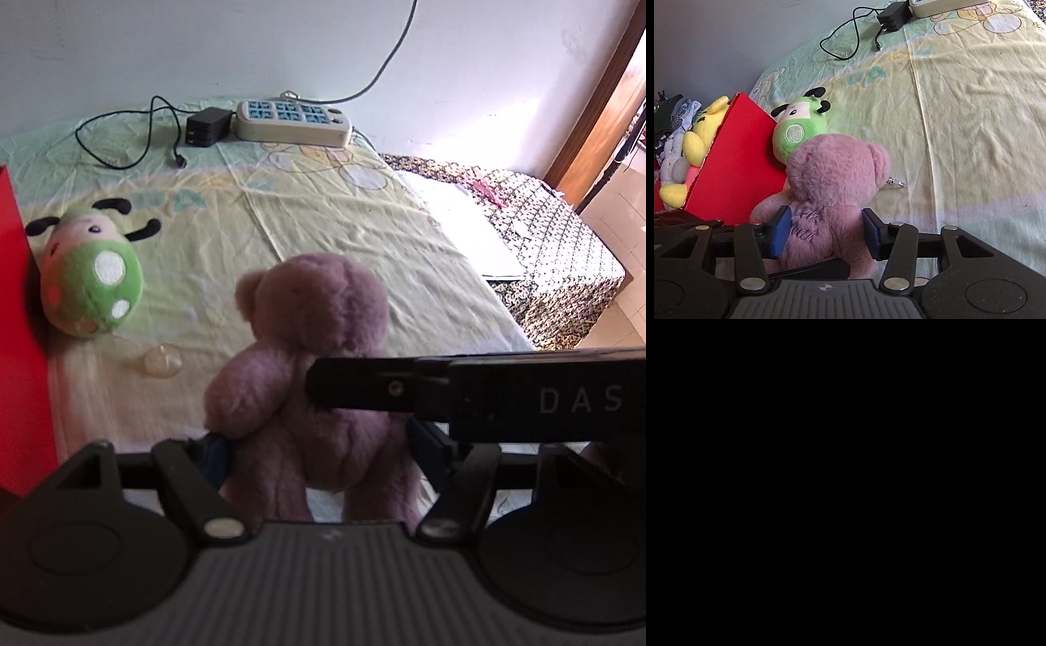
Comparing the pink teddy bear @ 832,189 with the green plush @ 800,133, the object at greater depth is the green plush.
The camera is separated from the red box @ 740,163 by 0.302 m.
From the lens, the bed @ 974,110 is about 0.247 m away.
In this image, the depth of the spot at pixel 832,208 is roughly 0.134 m.
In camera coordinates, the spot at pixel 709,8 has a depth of 0.589 m.
